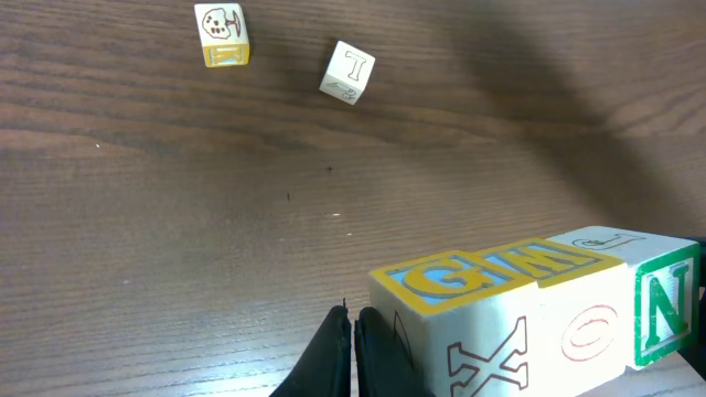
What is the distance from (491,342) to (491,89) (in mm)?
305

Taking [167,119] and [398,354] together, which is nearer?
[398,354]

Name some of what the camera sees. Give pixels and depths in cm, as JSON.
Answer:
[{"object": "red-O block", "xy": [591, 330], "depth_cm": 8.5}, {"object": "green-N block", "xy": [667, 314], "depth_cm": 9.6}, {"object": "X-marked block", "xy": [474, 330], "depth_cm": 7.3}]

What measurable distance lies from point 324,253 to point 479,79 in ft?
0.699

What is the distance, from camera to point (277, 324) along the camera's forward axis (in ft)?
0.808

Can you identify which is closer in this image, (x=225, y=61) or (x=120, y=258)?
(x=120, y=258)

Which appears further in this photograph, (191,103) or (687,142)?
(687,142)

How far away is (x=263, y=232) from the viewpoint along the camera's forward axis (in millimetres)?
253

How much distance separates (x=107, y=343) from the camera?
0.216 meters

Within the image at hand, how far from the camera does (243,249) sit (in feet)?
0.811

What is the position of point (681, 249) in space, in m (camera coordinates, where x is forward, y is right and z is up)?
(0.096, 0.088, -0.014)

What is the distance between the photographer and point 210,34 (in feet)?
0.765

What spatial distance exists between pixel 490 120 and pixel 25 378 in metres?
0.377

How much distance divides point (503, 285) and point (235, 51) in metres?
0.236

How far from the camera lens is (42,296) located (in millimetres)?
211

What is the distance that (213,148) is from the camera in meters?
0.251

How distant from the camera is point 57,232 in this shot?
21.7cm

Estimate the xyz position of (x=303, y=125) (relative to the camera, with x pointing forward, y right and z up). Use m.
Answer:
(0.273, -0.039, 0.056)
